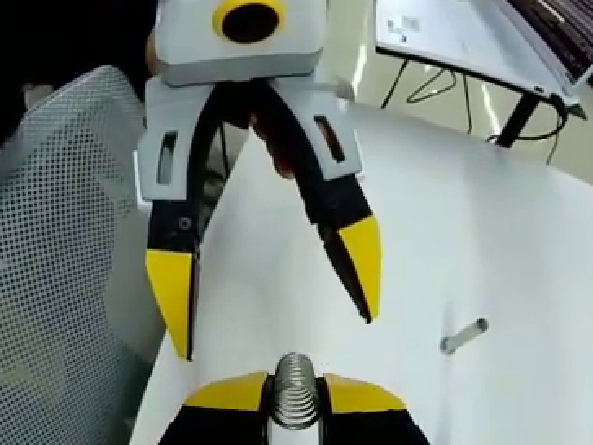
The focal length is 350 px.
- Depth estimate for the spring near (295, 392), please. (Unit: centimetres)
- 10.2 cm
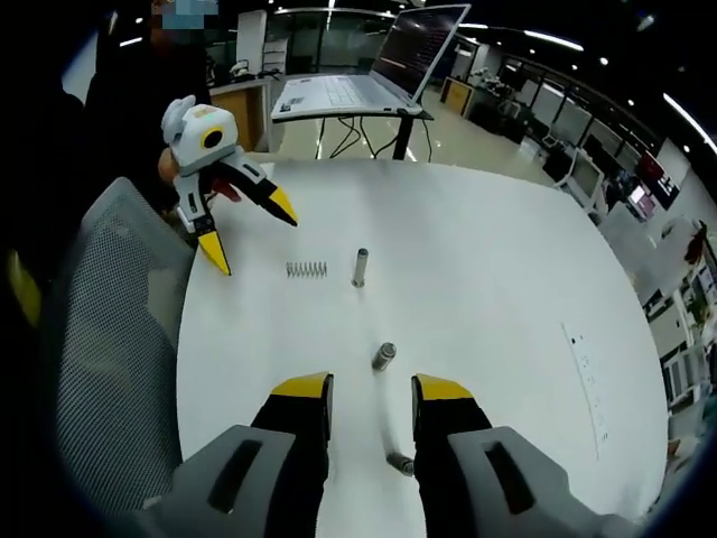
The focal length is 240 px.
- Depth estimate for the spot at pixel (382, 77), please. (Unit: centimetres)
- 43.6 cm
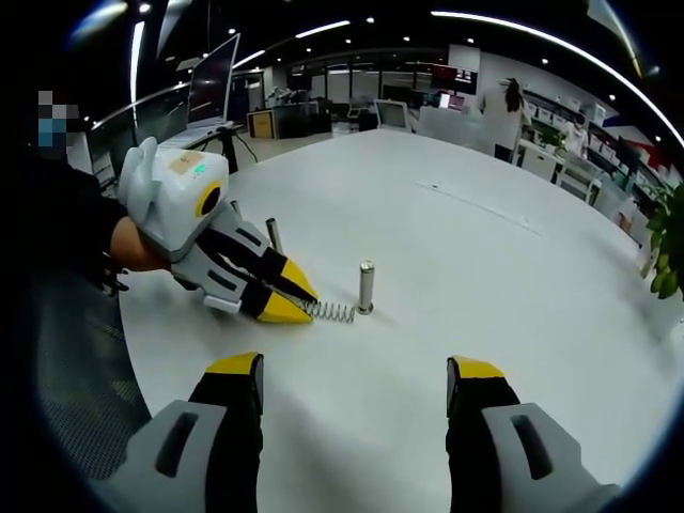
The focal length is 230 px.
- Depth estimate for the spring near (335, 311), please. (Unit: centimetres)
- 21.9 cm
